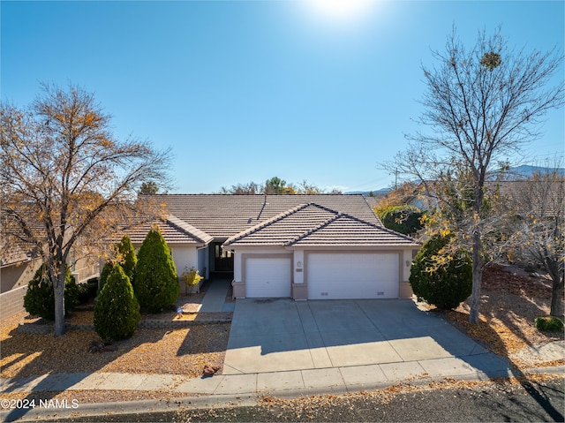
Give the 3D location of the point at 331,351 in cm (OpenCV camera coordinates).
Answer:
(140, 397, 902)

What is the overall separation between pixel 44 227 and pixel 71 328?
12.9ft

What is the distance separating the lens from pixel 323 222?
1576cm

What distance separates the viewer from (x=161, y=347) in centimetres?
967

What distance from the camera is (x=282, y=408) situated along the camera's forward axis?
6.50 meters

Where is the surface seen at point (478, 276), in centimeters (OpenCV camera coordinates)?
(656, 218, 1057)

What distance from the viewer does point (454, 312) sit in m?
12.0

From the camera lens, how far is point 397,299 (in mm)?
13820

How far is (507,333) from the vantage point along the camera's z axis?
33.1ft

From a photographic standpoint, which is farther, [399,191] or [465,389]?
[399,191]

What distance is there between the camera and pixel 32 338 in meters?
10.9

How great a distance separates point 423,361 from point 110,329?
921 cm

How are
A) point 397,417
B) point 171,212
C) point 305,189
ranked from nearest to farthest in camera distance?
point 397,417 < point 171,212 < point 305,189

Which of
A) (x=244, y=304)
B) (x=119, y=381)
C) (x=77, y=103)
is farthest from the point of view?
(x=244, y=304)

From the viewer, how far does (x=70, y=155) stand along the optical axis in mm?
9828

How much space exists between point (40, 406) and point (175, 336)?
13.0 feet

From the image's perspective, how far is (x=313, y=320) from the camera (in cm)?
1143

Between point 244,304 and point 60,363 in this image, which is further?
point 244,304

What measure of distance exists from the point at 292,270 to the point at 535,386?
875cm

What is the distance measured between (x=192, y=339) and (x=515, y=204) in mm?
14198

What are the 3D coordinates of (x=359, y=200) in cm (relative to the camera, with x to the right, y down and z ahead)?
(540, -80, 2212)

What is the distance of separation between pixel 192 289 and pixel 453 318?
1116cm

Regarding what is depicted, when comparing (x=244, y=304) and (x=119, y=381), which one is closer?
(x=119, y=381)
